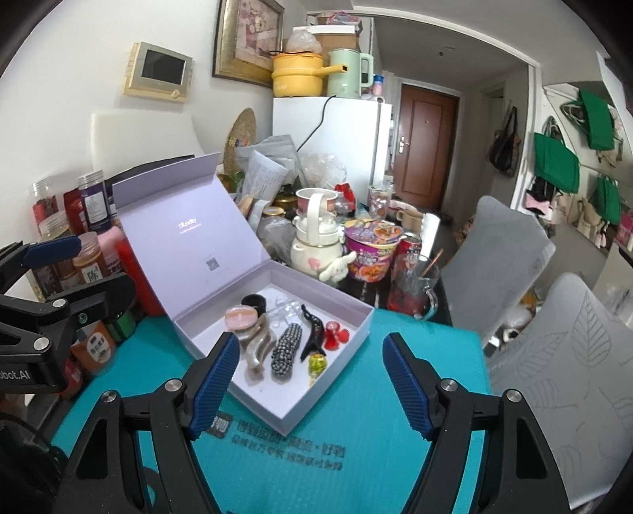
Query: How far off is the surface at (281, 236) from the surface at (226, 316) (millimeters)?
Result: ~188 millimeters
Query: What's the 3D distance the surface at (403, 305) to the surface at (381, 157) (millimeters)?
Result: ~725 millimeters
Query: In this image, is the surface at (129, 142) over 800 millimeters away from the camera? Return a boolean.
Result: False
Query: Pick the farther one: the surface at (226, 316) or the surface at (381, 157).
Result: The surface at (381, 157)
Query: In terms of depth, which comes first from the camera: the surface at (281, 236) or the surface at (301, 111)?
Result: The surface at (281, 236)
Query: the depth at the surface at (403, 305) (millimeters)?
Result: ~416 millimeters
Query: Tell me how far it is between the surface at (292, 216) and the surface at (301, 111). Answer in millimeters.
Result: ~562 millimeters
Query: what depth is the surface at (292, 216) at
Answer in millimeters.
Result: ~637 millimeters
